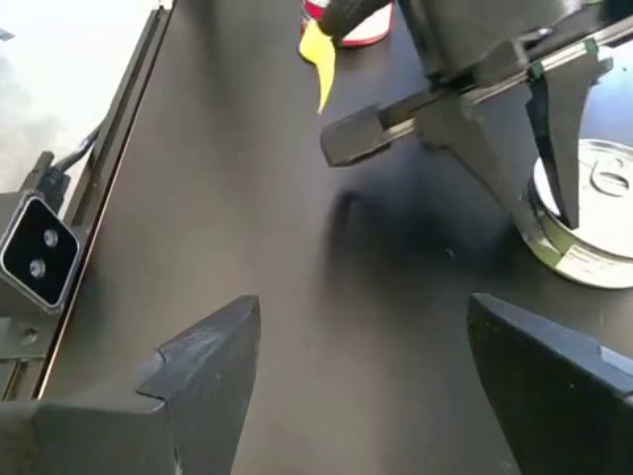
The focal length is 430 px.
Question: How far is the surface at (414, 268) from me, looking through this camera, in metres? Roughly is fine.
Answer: 0.23 metres

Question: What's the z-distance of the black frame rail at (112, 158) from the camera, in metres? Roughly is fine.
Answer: 0.29 metres

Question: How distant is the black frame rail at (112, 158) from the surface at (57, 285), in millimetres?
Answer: 112 millimetres

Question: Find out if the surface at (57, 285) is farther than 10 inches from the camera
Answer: no

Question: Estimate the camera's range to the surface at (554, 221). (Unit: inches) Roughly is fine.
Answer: 8 inches

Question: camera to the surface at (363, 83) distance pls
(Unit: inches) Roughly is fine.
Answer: 13 inches

